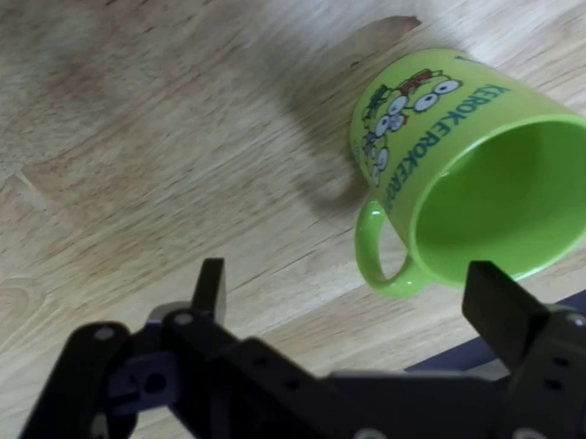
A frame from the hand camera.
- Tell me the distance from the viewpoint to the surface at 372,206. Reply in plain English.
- In camera coordinates, the surface at 372,206 has a depth of 26.2 cm.
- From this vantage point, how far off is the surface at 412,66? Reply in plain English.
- Looking through the camera, the surface at 412,66 is about 22.6 cm away.
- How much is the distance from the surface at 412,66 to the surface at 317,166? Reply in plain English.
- The vector from the surface at 412,66 to the surface at 317,166 has a length of 7.6 cm.
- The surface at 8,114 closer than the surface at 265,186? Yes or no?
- yes
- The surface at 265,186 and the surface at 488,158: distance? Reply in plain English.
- Between the surface at 265,186 and the surface at 488,158, the distance is 12.8 cm.
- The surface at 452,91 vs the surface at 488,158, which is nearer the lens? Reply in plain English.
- When the surface at 452,91 and the surface at 488,158 are compared by distance to the camera, the closer is the surface at 452,91.
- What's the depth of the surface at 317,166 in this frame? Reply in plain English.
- Looking through the camera, the surface at 317,166 is about 27.1 cm away.
